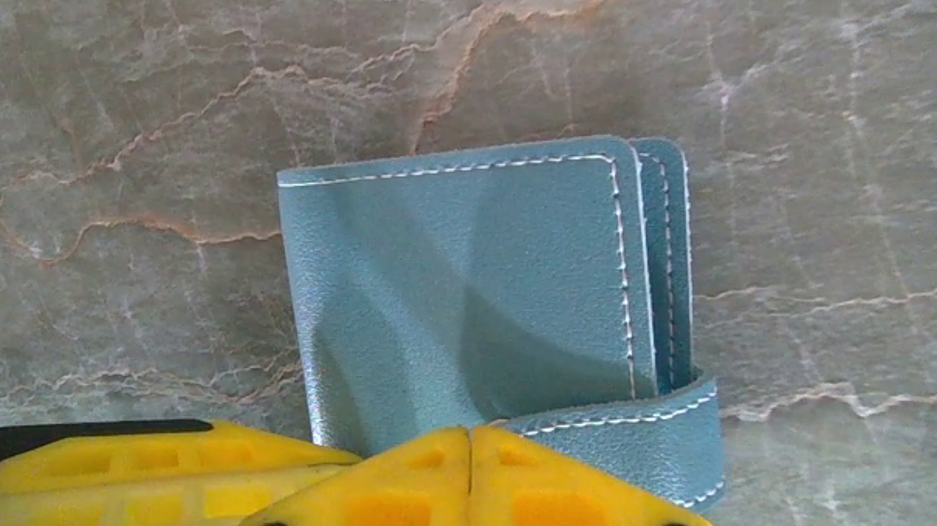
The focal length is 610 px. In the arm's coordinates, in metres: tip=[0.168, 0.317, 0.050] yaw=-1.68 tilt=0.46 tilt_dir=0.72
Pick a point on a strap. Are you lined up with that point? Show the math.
Strap: at (623, 429)
Going straight down, the gripper lands at: (506, 413)
Offset right in the picture ~ 0.021 m
Offset up in the picture ~ 0.002 m
Picture right, in the arm's axes = (cos(yaw), sin(yaw)) = (cos(-1.68), sin(-1.68)) = (-0.109, -0.994)
Picture up, in the arm's axes = (-sin(yaw), cos(yaw)) = (0.994, -0.109)
Move = offset right * picture right + offset up * picture up = 0.021 * (-0.109, -0.994) + 0.002 * (0.994, -0.109) = (0.000, -0.021) m
Target = tip + move = (0.168, 0.317) + (0.000, -0.021) = (0.168, 0.296) m
Distance to move = sqrt(0.000**2 + (-0.021)**2) = 0.021 m
Lined up (within 0.02 m)? 0.021 >= 0.02, so no
